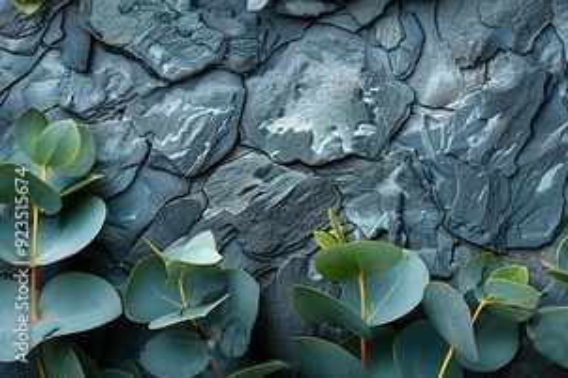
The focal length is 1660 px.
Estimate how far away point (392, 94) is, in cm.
97.6
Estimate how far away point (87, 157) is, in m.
0.944
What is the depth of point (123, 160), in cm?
95.9
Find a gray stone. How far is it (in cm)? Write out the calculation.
Pixel: (324, 100)
Endpoints: (243, 117), (407, 87)
Apparent size = √((407 − 243)² + (117 − 87)²) = 167 px
Real size ≈ 9.8 cm
Depth = focal length × real size / apparent size = 1660 × 9.8 / 167 = 97.4 cm
